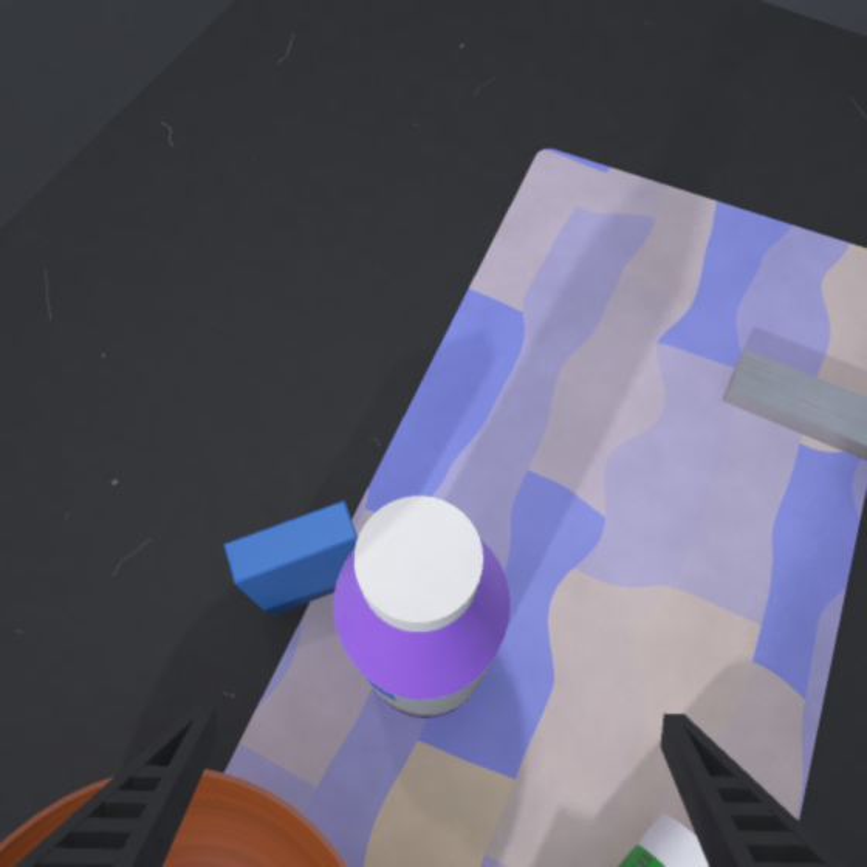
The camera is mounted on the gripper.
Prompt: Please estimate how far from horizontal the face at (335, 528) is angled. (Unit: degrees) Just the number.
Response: 0

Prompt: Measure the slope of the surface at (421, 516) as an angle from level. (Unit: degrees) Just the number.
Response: 0

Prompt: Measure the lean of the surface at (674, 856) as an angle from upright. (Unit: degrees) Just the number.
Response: 48

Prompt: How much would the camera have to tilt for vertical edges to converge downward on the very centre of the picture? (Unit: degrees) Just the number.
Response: 24

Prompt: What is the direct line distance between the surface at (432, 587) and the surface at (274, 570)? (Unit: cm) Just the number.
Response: 12.1

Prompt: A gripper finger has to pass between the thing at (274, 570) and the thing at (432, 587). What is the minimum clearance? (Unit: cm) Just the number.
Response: 1.6

